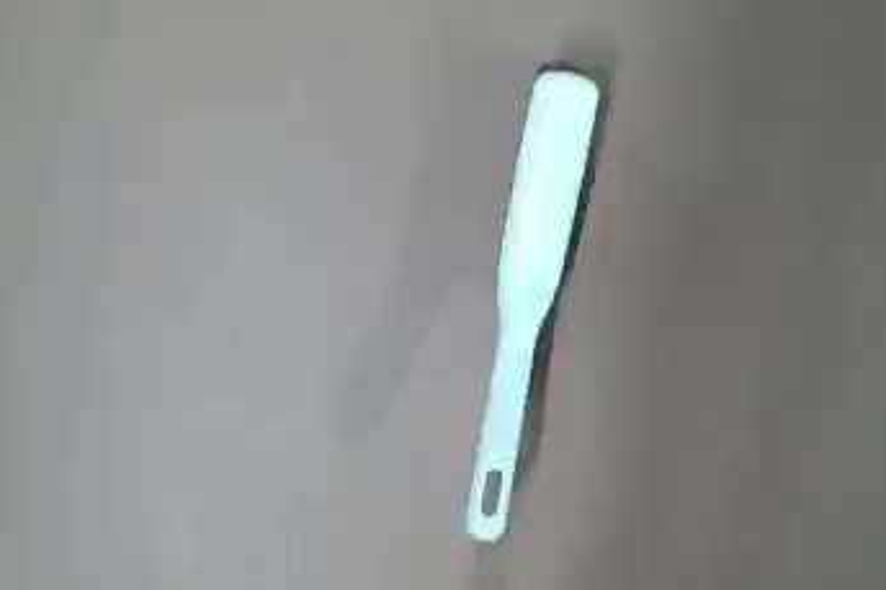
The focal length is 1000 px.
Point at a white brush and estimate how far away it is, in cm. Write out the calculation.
Pixel: (557, 137)
Endpoints: (476, 540), (570, 72)
Size in the image = √((570 - 476)² + (540 - 72)²) = 477 px
Physical size ≈ 27.6 cm
Distance from the camera = focal length × physical size / size in the image = 1000 × 27.6 / 477 = 57.9 cm
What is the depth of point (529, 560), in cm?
68.0
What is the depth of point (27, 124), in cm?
62.9
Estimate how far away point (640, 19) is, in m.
0.610
